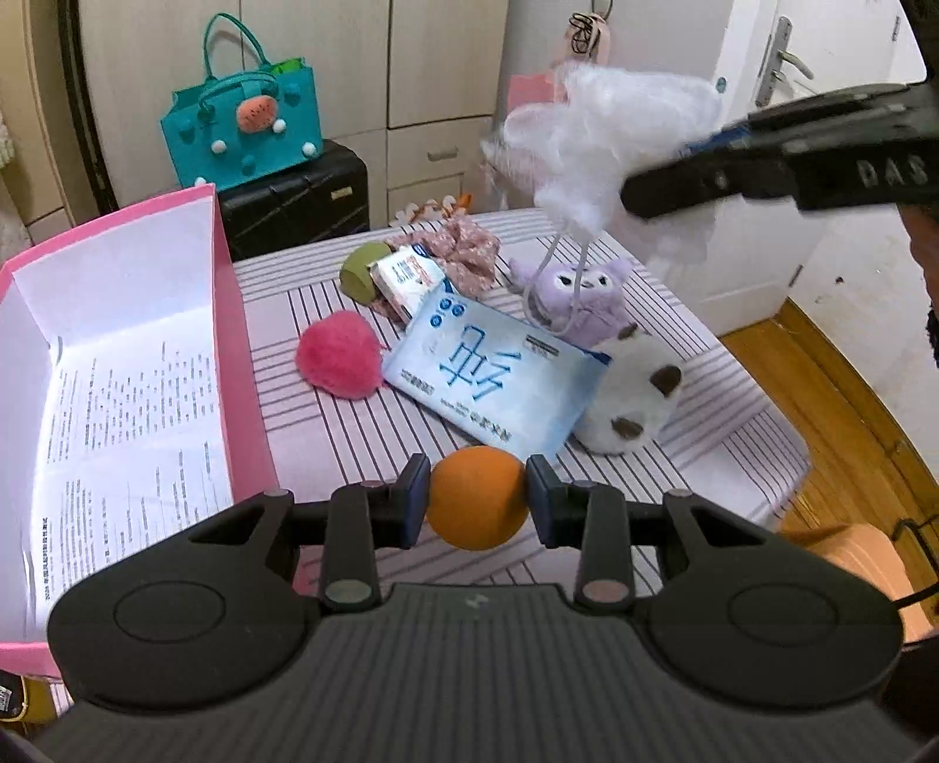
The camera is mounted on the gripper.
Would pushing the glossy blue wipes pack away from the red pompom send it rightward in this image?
yes
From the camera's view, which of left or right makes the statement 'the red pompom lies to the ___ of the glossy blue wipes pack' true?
left
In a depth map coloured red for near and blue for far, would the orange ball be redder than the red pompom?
yes
